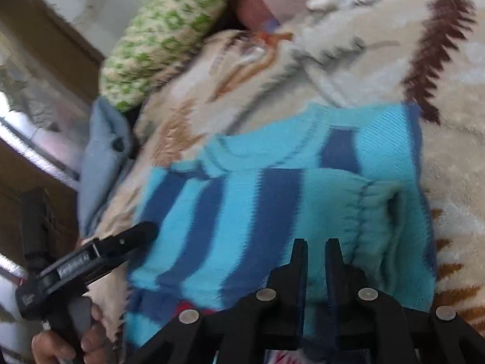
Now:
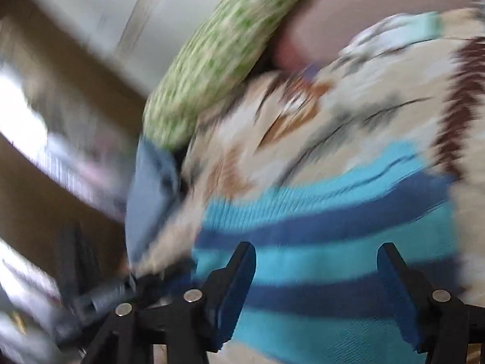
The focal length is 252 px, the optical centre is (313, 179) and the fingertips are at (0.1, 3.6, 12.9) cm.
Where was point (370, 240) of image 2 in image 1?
[328, 186]
